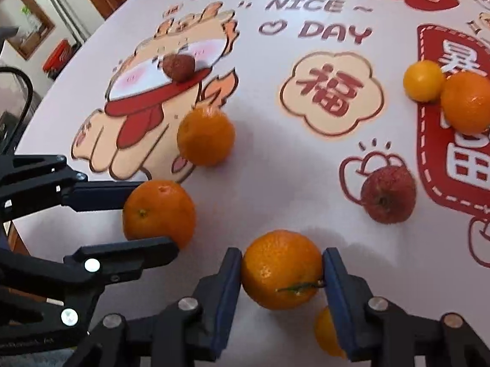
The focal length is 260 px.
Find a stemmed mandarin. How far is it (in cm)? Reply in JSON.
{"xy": [281, 268], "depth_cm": 10.3}
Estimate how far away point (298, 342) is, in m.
0.128
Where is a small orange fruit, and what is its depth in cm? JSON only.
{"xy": [325, 332], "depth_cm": 11.0}
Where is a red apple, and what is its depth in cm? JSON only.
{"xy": [387, 194], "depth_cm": 12.4}
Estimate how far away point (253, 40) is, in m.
0.232
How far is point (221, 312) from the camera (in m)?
0.077
